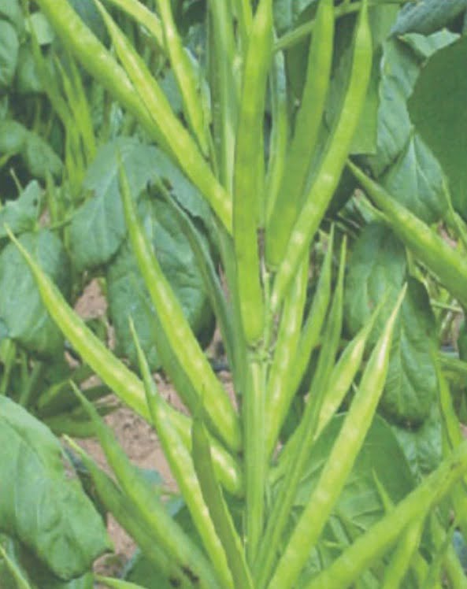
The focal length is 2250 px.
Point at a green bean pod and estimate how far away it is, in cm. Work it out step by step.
Pixel: (179, 329)
Endpoints: (120, 168), (235, 450)
Span in pixels = sqrt((235 - 120)^2 + (450 - 168)^2) = 305 px
Real span ≈ 9.8 cm
Depth = focal length * real span / span in pixels = 2250 * 9.8 / 305 = 72.3 cm
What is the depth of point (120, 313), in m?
1.037
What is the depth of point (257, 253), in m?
0.717
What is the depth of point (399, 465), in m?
0.879
